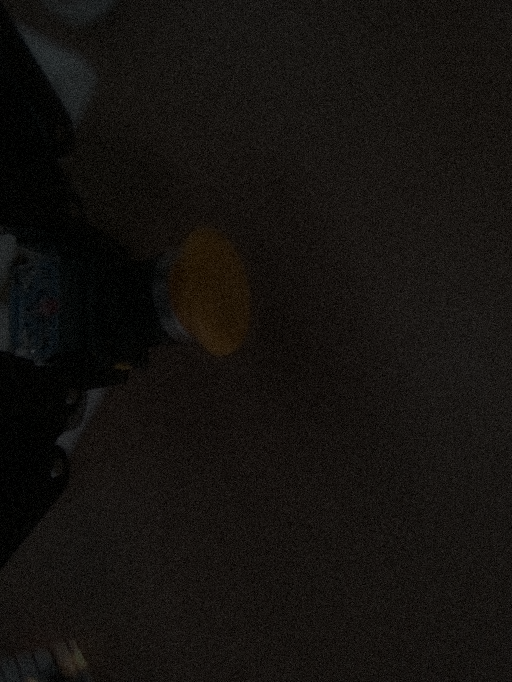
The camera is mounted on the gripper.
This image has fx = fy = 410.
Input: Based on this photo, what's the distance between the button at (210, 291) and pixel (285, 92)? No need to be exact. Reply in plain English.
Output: Approximately 44 cm.
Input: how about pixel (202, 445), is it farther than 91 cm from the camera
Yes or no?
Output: No
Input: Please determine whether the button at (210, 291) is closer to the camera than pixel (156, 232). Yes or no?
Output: Yes
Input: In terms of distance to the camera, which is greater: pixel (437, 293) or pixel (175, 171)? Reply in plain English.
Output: Pixel (175, 171) is farther.
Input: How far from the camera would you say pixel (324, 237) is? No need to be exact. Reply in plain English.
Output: The camera is 46 cm from pixel (324, 237).
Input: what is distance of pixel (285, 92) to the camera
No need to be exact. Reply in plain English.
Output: The camera is 47 cm from pixel (285, 92).
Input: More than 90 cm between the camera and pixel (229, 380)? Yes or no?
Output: No
